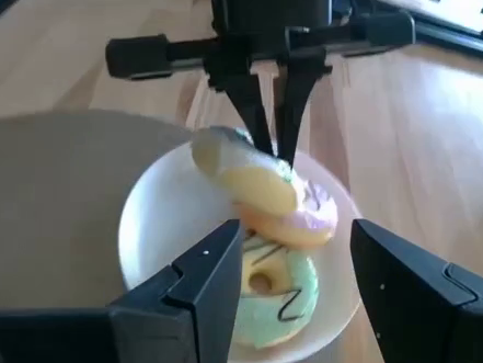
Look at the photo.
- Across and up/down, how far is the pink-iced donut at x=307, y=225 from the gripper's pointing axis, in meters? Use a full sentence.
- To line the gripper up with the pink-iced donut at x=307, y=225 in its own frame, it should move 0.014 m right and 0.062 m down.
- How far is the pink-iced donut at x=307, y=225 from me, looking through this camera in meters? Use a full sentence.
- Seen from the camera, the pink-iced donut at x=307, y=225 lies at a depth of 0.239 m.
